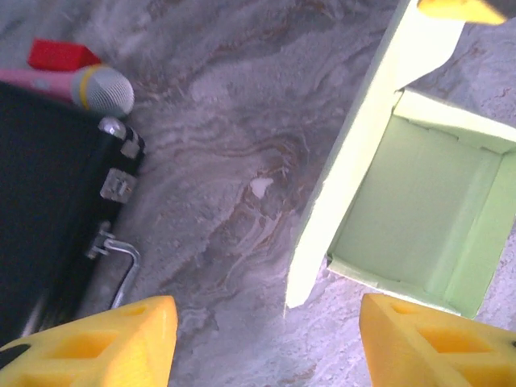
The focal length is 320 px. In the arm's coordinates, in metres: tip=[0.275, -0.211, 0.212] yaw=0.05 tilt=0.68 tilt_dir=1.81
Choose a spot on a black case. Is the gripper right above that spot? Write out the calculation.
Black case: at (70, 161)
Going straight down, the gripper lands at: (300, 281)
Error right in the image ≈ -0.181 m
Error up in the image ≈ 0.098 m
Image right, in the arm's axes = (cos(yaw), sin(yaw)) = (cos(0.05), sin(0.05)) = (0.999, 0.050)
Image up, in the arm's axes = (-sin(yaw), cos(yaw)) = (-0.050, 0.999)
Move = error right * image right + error up * image up = -0.181 * (0.999, 0.050) + 0.098 * (-0.050, 0.999) = (-0.186, 0.089) m
Goal = tip + move = (0.275, -0.211) + (-0.186, 0.089) = (0.089, -0.122) m
Length of the move = sqrt((-0.186)^2 + 0.089^2) = 0.206 m
Lined up (within 0.02 m)? 0.206 >= 0.02, so no
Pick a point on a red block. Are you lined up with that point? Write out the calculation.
Red block: at (51, 56)
Going straight down, the gripper lands at: (300, 281)
Error right in the image ≈ -0.245 m
Error up in the image ≈ 0.226 m
Image right, in the arm's axes = (cos(yaw), sin(yaw)) = (cos(0.05), sin(0.05)) = (0.999, 0.050)
Image up, in the arm's axes = (-sin(yaw), cos(yaw)) = (-0.050, 0.999)
Move = error right * image right + error up * image up = -0.245 * (0.999, 0.050) + 0.226 * (-0.050, 0.999) = (-0.256, 0.214) m
Goal = tip + move = (0.275, -0.211) + (-0.256, 0.214) = (0.019, 0.003) m
Length of the move = sqrt((-0.256)^2 + 0.214^2) = 0.334 m
Lined up (within 0.02 m)? 0.334 >= 0.02, so no
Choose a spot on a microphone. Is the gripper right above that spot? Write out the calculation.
Microphone: at (95, 88)
Going straight down, the gripper lands at: (300, 281)
Error right in the image ≈ -0.177 m
Error up in the image ≈ 0.172 m
Image right, in the arm's axes = (cos(yaw), sin(yaw)) = (cos(0.05), sin(0.05)) = (0.999, 0.050)
Image up, in the arm's axes = (-sin(yaw), cos(yaw)) = (-0.050, 0.999)
Move = error right * image right + error up * image up = -0.177 * (0.999, 0.050) + 0.172 * (-0.050, 0.999) = (-0.185, 0.163) m
Goal = tip + move = (0.275, -0.211) + (-0.185, 0.163) = (0.090, -0.048) m
Length of the move = sqrt((-0.185)^2 + 0.163^2) = 0.247 m
Lined up (within 0.02 m)? 0.247 >= 0.02, so no
